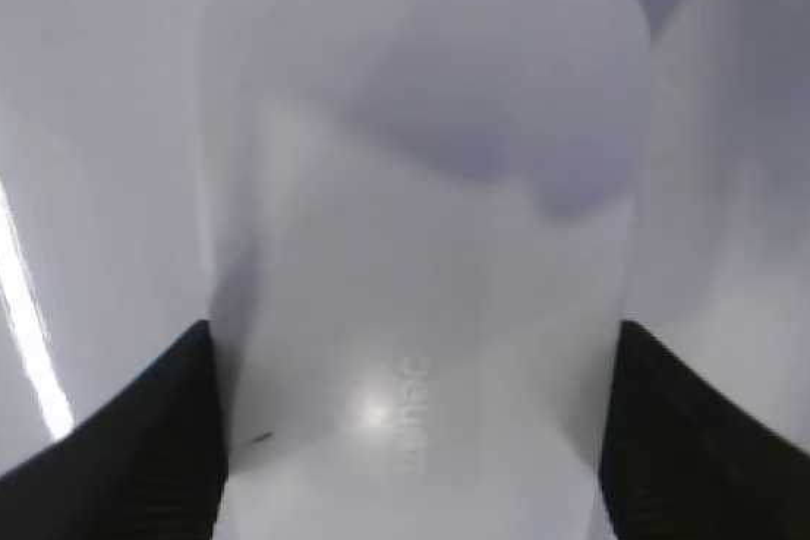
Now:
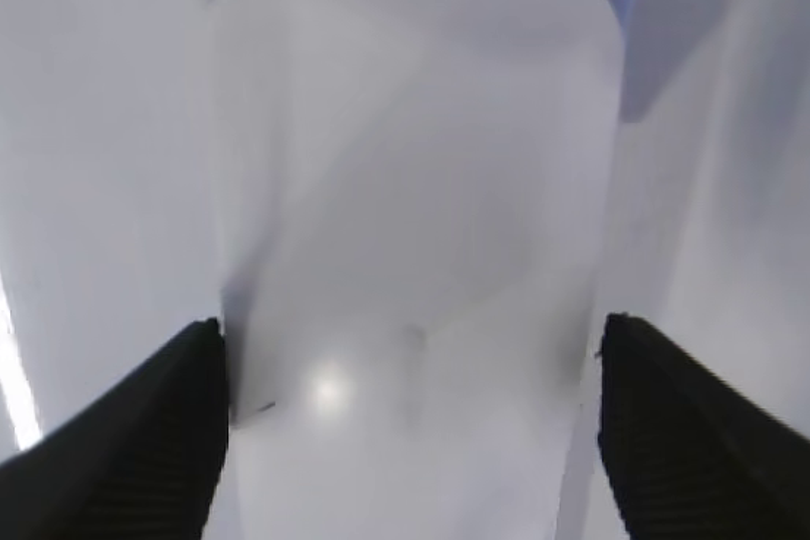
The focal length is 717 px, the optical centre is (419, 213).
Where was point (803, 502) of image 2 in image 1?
on the gripper
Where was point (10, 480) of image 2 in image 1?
on the gripper
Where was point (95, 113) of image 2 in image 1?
[109, 127]
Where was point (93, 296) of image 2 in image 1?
[118, 304]
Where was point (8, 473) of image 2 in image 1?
on the gripper
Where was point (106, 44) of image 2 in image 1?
[115, 60]
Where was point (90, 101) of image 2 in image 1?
[103, 116]
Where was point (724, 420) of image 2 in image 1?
on the gripper
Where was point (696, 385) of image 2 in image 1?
on the gripper
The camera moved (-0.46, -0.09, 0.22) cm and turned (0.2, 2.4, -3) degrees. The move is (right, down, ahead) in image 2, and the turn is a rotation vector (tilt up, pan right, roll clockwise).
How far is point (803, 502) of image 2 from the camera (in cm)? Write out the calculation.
Match in image 1: it moves with the camera, so can't triangulate
Estimated depth ≈ 7.0 cm
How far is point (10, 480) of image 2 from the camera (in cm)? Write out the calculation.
Match in image 1: it moves with the camera, so can't triangulate
Estimated depth ≈ 7.4 cm
